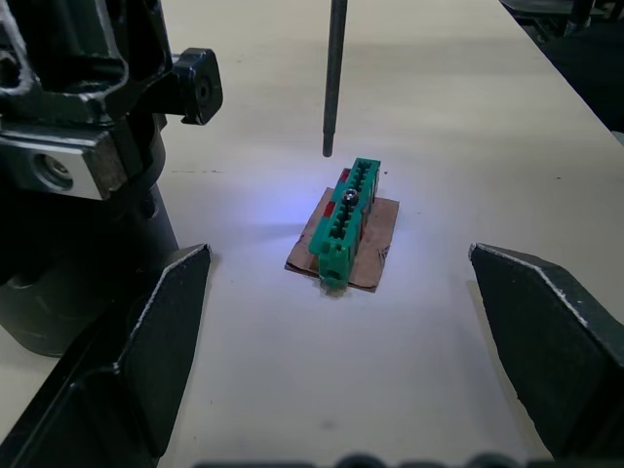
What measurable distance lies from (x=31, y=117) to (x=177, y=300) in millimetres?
40

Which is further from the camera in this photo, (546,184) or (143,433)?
(546,184)

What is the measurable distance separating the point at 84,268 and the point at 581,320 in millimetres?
91

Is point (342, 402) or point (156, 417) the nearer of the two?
point (156, 417)

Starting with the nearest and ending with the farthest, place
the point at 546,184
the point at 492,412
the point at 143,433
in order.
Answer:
the point at 143,433 < the point at 492,412 < the point at 546,184

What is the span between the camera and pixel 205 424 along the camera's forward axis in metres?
0.08

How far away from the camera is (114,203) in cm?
7.1

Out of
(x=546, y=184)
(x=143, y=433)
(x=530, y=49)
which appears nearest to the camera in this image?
(x=143, y=433)

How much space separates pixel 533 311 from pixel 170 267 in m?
0.07

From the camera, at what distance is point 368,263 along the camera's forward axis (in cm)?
11.7

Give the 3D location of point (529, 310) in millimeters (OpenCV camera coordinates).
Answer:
(43, 16, 74)

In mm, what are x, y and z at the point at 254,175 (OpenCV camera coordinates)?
(-23, -22, 155)

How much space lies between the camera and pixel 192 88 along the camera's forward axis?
0.07 m

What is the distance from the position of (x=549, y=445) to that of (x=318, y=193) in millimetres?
102

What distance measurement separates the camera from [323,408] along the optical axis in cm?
8.7

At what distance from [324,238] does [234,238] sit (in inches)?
1.37

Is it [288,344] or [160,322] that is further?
[288,344]

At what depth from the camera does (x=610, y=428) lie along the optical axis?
0.06 metres

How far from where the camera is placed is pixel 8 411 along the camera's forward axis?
0.09 m

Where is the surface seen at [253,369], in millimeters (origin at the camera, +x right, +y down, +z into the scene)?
(-15, 34, 94)

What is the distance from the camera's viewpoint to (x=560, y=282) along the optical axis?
71 millimetres

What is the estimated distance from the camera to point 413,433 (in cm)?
8.2

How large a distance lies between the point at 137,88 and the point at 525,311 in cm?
8.3
